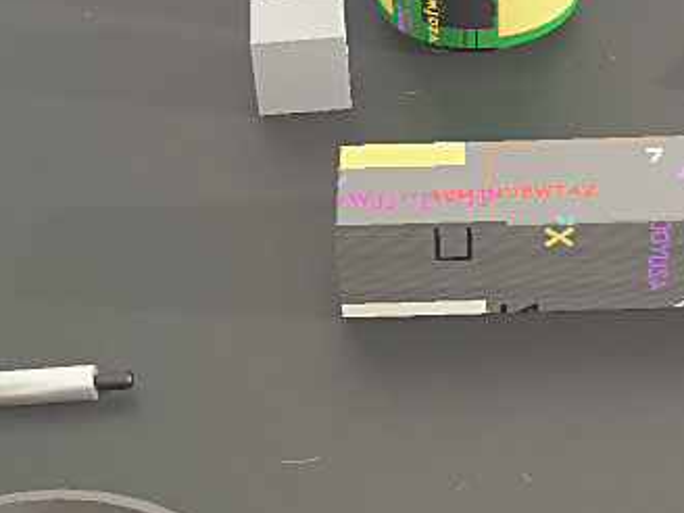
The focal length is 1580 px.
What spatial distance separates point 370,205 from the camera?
47.8 centimetres

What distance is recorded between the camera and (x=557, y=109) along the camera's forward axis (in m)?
0.570

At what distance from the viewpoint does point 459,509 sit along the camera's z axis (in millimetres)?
433

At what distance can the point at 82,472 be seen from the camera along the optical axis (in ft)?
1.493

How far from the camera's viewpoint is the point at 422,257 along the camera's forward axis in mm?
476

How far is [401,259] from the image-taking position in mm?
477

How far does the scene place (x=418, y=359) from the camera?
1.569ft
